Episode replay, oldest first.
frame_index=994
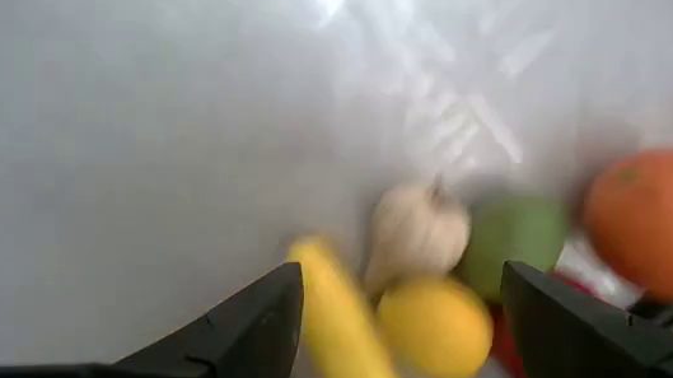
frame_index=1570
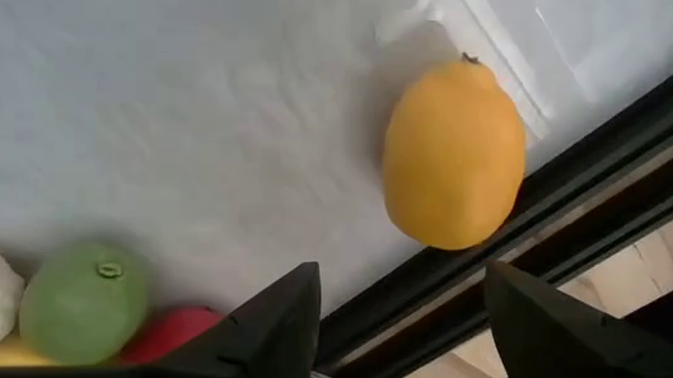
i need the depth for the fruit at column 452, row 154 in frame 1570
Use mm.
142
